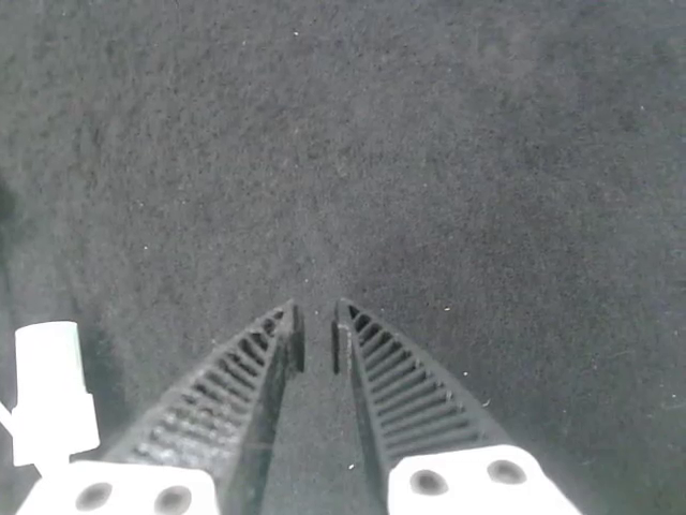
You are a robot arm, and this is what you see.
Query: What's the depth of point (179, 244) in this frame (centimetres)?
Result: Roughly 18.0 centimetres
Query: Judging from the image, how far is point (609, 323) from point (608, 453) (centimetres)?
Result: Roughly 4.4 centimetres
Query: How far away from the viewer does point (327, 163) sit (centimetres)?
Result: Roughly 18.5 centimetres
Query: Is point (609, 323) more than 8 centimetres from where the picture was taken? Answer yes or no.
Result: Yes
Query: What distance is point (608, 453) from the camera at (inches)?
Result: Roughly 6.5 inches
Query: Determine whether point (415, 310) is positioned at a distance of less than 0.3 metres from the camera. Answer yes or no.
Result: Yes
